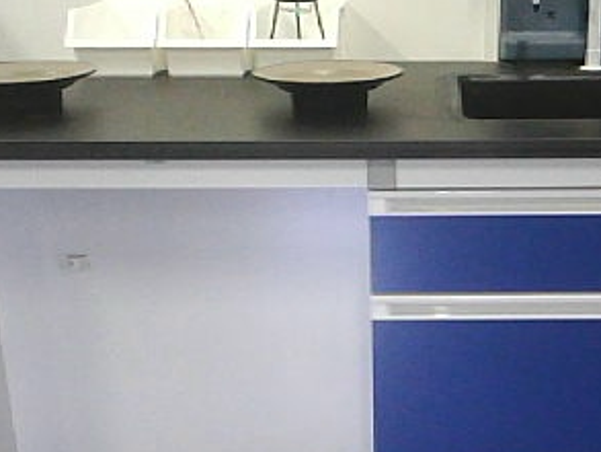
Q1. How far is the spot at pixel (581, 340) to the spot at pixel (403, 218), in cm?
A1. 29.8 centimeters

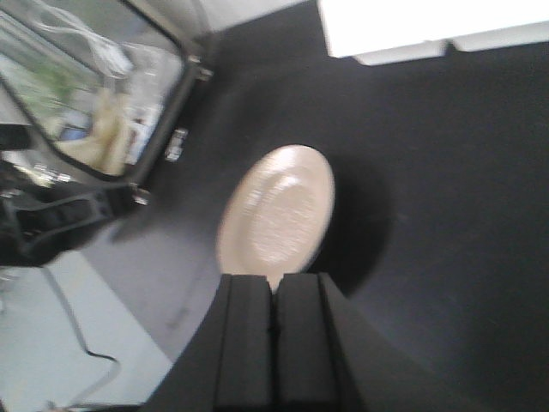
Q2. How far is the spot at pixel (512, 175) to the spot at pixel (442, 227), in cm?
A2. 8.1 centimeters

